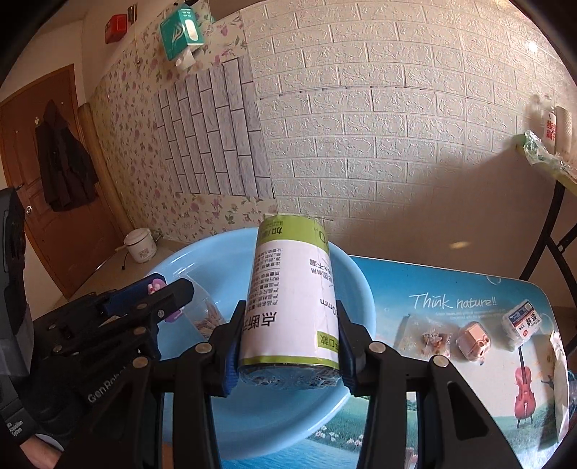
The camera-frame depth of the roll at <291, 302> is 8.8cm.
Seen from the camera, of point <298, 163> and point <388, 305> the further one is point <298, 163>.
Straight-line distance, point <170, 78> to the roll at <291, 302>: 115.1cm.
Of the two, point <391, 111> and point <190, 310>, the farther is point <391, 111>.
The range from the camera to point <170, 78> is 68.9cm.
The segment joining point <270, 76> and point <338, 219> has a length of 58.3cm.
